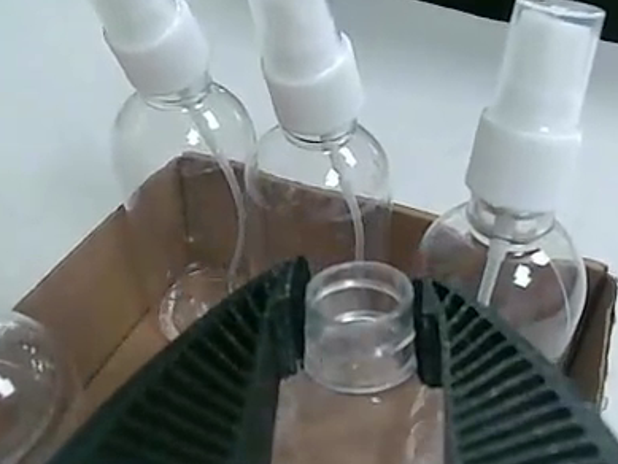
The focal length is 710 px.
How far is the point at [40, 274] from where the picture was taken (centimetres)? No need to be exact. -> 30 cm.
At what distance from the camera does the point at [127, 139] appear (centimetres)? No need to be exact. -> 21 cm.
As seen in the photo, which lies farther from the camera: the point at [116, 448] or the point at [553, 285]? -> The point at [553, 285].
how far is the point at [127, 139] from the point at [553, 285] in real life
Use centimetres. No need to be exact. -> 12 cm.
